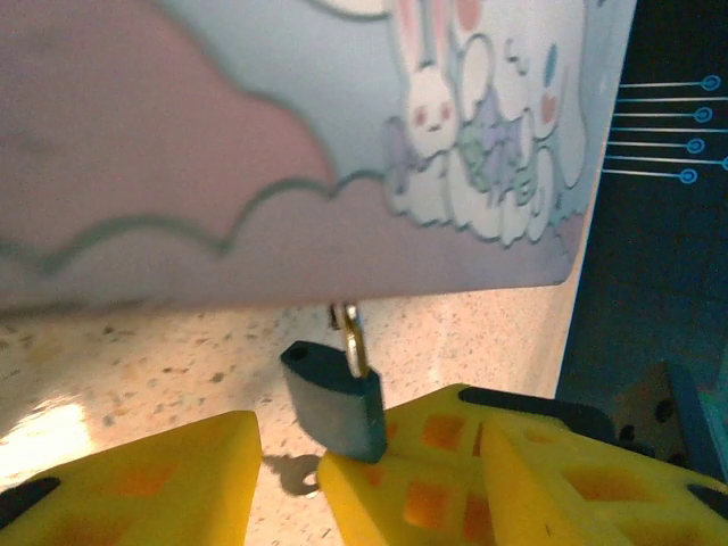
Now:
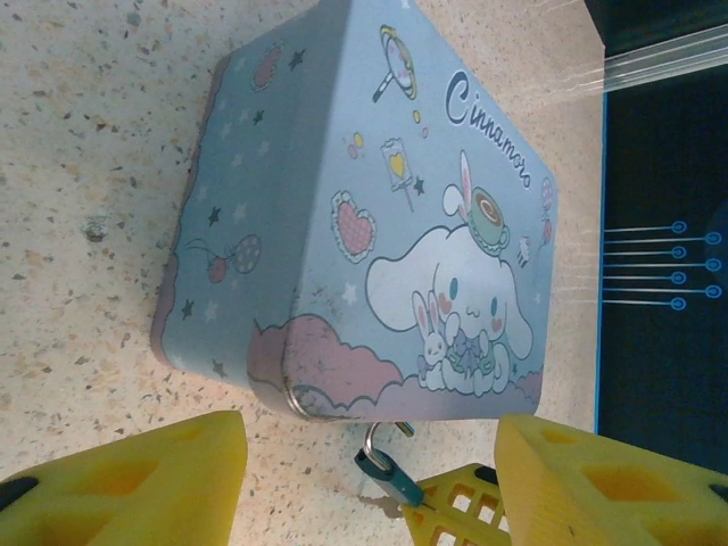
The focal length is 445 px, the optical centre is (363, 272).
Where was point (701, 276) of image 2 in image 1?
[721, 145]
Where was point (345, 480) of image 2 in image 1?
[282, 385]
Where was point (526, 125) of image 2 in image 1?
out of view
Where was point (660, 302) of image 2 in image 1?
[666, 173]
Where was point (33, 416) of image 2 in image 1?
out of view
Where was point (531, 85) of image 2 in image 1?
out of view
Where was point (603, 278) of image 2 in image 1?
[607, 144]
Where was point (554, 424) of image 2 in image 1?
on the gripper
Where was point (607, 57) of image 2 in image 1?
out of view
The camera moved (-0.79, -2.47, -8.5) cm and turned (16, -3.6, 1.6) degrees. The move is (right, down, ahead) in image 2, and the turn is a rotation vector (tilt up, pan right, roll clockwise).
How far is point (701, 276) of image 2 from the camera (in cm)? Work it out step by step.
In image 1: (721, 145)
Lens distortion: small
With the camera's turn undone = (721, 145) rotated by (-16, 3.6, -1.6) degrees = (750, 259)
Parallax in x = 750 − 701 = 49 px
Pixels from centre = 750 − 363 = 387 px
Depth = (focal length × move right − pixels from centre × move ahead) ÷ parallax = (445 × (-0.79) − 387 × (-8.5)) ÷ 49 = (-351.55 − (-3289.5)) ÷ 49 = 2937.95 ÷ 49 = 60.0 cm
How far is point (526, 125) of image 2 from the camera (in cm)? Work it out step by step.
In image 1: out of view, so can't triangulate
Estimated depth ≈ 41.6 cm
